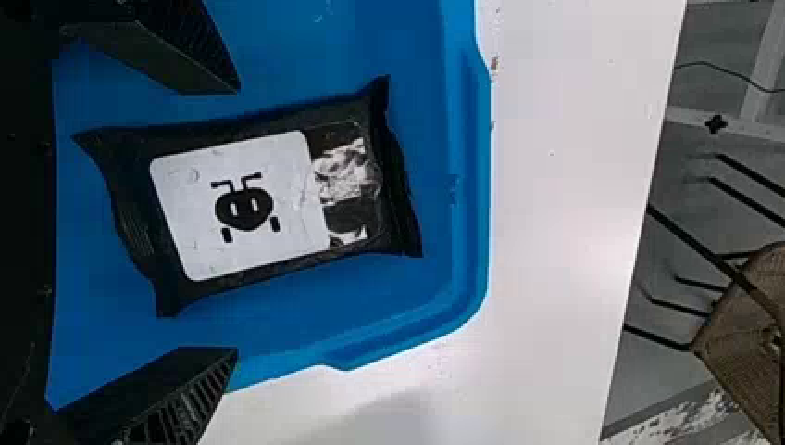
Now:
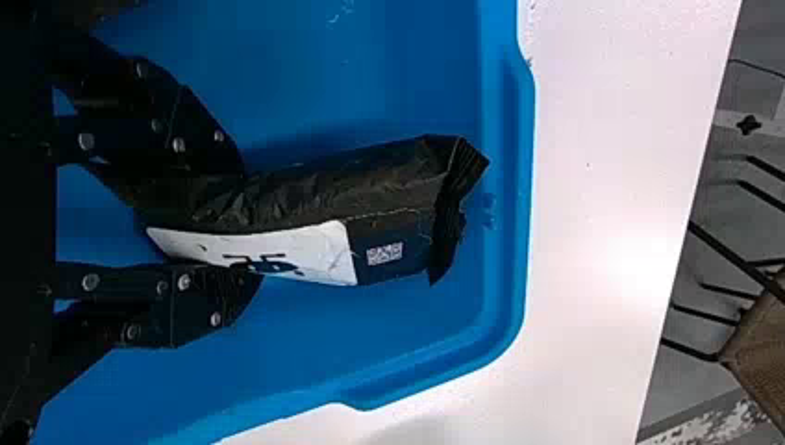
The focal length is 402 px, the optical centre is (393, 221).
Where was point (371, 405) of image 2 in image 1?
[352, 364]
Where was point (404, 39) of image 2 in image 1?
[380, 38]
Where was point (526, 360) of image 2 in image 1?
[499, 338]
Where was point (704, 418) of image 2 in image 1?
[680, 408]
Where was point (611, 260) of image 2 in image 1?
[576, 244]
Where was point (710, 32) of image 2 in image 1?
[657, 36]
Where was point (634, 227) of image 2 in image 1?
[595, 213]
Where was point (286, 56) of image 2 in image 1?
[274, 52]
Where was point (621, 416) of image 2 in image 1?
[589, 393]
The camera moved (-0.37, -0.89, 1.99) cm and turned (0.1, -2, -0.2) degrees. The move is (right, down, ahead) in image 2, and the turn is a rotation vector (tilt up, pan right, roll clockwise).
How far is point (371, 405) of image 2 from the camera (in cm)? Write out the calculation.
Match in image 1: (352, 364)
Lens distortion: small
Without the rotation = (352, 364) rotated by (-0.1, 2, 0.2) degrees = (366, 364)
Shift in y = 364 - 405 = -41 px
Pixels from centre = 364 - 221 = 143 px
Depth = (focal length * move down - pixels from centre * move ahead) / shift = (402 * (-0.89) - 143 * 1.99) / (-41) = (-357.78 - 284.57) / (-41) = -642.35 / (-41) = 15.7 cm
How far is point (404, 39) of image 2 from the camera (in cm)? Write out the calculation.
Match in image 1: (380, 38)
Lens distortion: small
Without the rotation = (380, 38) rotated by (-0.1, 2, 0.2) degrees = (395, 39)
Shift in x = 395 - 404 = -9 px, too small to triangulate
Depth ~ 16.0 cm
